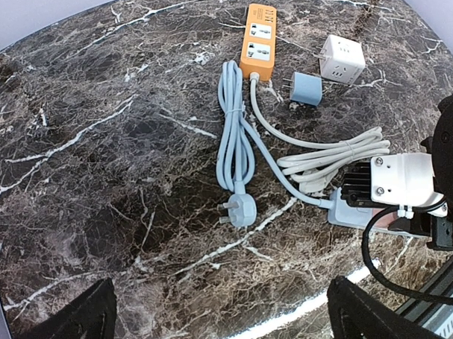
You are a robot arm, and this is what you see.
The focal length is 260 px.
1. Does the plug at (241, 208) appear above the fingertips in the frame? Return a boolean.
True.
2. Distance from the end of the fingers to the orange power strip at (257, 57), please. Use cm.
About 32.8 cm straight-line.
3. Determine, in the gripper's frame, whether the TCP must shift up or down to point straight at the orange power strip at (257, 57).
Move the gripper up.
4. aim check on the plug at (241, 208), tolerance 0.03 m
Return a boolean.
false
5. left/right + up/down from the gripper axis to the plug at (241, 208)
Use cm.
Move the gripper 2.0 cm to the right and 6.5 cm down.
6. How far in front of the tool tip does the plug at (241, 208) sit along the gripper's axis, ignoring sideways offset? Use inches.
Roughly 6.2 in.
